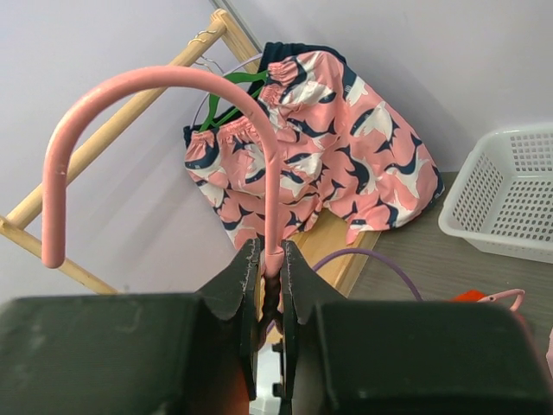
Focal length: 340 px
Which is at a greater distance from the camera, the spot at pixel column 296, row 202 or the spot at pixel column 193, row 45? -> the spot at pixel column 296, row 202
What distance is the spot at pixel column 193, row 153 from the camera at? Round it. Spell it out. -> thirty inches
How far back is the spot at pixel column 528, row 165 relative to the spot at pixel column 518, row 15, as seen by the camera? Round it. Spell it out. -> six inches
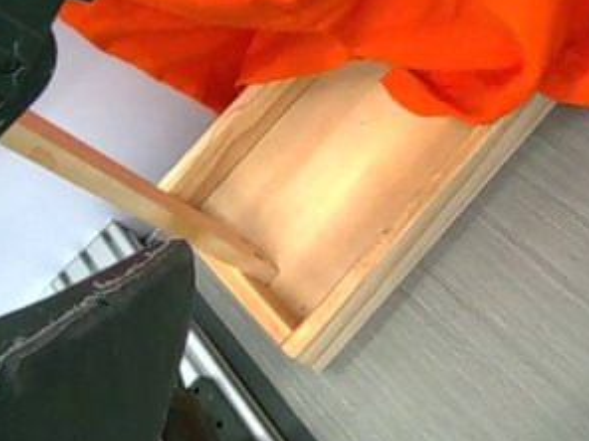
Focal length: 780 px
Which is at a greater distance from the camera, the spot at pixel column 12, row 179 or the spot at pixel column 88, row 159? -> the spot at pixel column 12, row 179
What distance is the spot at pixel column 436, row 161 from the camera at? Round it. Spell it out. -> twenty-seven inches
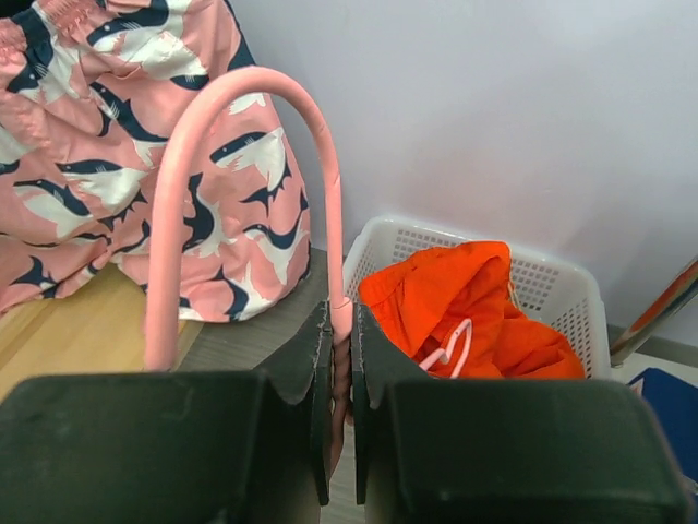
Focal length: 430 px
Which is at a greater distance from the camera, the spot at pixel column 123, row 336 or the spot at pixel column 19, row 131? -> the spot at pixel column 123, row 336
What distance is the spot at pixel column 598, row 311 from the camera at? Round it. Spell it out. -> twenty-three inches
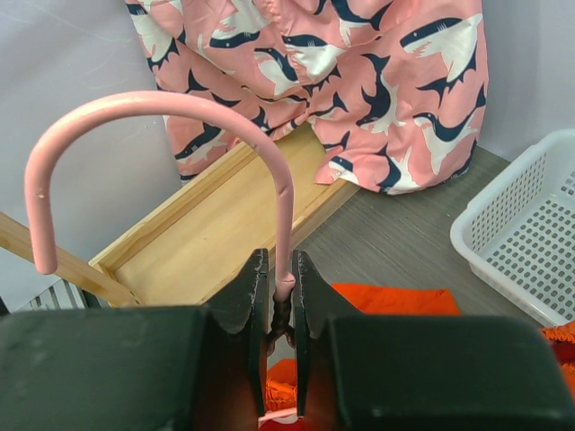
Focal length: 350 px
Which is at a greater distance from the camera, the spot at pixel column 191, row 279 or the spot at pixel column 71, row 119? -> the spot at pixel column 191, row 279
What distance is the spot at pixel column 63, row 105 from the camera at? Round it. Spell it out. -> twenty inches
